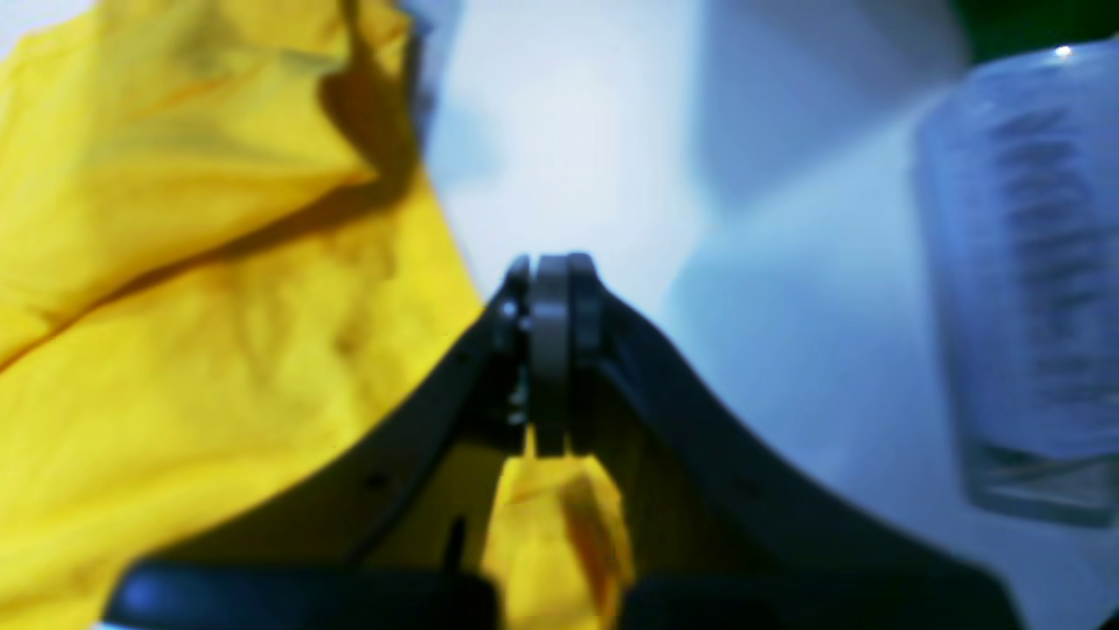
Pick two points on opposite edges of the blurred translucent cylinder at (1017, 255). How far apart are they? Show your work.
True size ~ 16.6 cm
Edges: (1017, 55), (1017, 515)
Apparent size = 515 - 55 = 460 px
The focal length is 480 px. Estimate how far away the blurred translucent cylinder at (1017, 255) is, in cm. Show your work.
Distance from the camera = focal length * true size / apparent size = 480 * 16.6 / 460 = 17.3 cm
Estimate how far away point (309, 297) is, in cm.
18.3
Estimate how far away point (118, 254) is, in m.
0.168
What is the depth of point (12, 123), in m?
0.190
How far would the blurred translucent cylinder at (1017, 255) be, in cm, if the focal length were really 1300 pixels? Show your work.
Distance from the camera = focal length * true size / apparent size = 1300 * 16.6 / 460 = 46.9 cm
